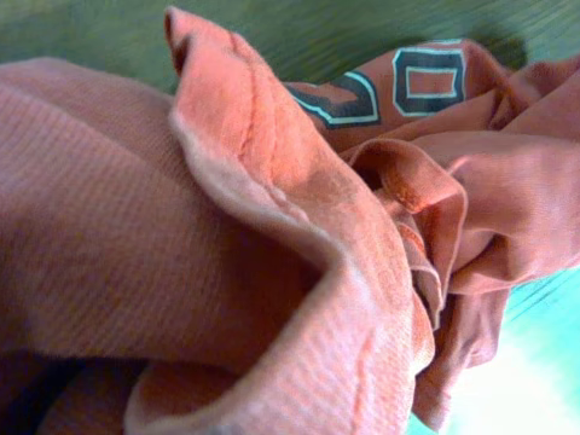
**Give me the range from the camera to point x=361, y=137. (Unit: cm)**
19.7 centimeters

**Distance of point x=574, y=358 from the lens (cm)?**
31.0 centimeters

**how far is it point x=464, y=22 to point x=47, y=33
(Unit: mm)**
206 millimeters

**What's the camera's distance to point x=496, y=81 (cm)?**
21.3 centimeters

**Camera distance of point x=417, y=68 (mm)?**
200 millimeters

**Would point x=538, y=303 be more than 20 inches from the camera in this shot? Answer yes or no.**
No

